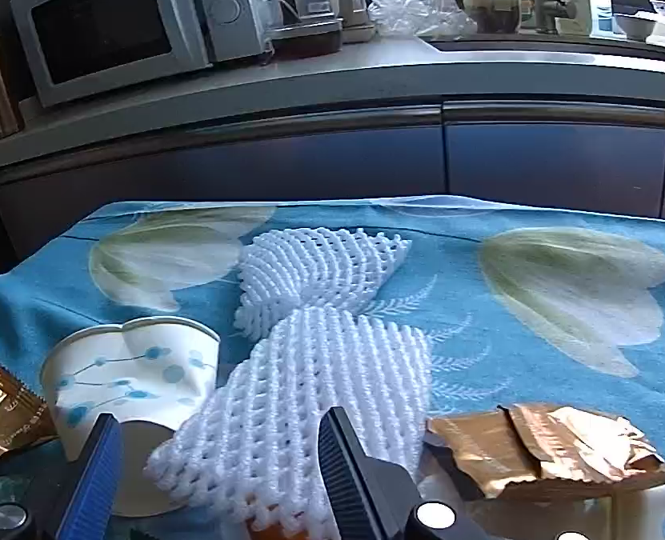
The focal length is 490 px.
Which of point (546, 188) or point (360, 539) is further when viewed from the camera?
point (546, 188)

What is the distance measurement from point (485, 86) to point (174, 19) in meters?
0.480

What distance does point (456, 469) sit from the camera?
0.140 m

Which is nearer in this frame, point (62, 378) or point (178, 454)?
point (178, 454)

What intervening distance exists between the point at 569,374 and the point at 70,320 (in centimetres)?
30.4

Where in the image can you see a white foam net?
(295,414)

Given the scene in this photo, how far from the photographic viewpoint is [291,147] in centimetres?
62.7

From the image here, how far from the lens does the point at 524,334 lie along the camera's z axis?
9.91 inches

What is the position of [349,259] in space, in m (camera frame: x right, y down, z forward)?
(0.010, -0.006, 0.297)

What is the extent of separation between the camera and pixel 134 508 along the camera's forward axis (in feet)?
0.549

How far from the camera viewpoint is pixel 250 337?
26.2 centimetres

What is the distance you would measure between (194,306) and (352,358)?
0.150 metres

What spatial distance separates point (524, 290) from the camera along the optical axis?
0.283 metres

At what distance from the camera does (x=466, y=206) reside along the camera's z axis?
359mm

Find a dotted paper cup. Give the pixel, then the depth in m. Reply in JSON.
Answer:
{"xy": [135, 382], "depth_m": 0.181}

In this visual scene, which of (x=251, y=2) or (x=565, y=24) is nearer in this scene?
(x=251, y=2)

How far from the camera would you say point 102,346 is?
0.661 ft

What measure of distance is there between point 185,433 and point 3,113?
0.786 m

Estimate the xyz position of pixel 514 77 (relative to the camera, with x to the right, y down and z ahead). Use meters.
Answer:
(0.241, -0.240, 0.560)
